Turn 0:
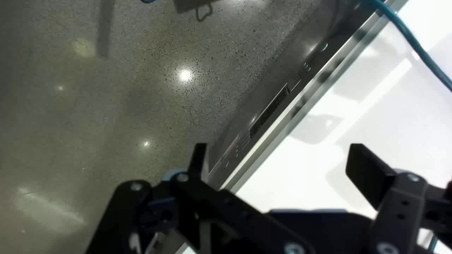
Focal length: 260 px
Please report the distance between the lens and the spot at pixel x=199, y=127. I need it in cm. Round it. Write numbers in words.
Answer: one hundred thirty-nine centimetres
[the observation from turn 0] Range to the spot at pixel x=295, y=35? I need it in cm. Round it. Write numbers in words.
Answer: one hundred thirteen centimetres
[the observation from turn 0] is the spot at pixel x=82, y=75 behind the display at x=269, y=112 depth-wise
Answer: yep
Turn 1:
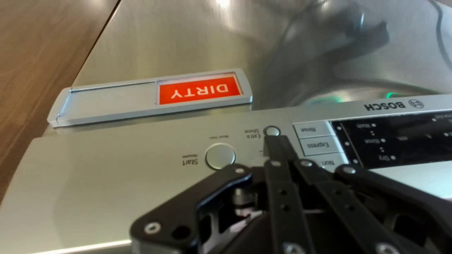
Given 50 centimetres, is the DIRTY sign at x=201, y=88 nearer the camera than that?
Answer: yep
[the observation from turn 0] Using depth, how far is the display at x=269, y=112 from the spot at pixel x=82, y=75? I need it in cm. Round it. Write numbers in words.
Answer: one hundred twenty-six centimetres
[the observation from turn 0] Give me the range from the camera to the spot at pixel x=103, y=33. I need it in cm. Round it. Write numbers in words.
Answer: one hundred twenty-eight centimetres
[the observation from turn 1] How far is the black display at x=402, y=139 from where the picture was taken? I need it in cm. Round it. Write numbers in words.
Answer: twenty centimetres
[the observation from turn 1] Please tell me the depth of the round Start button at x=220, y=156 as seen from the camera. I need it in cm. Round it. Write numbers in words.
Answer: eighteen centimetres
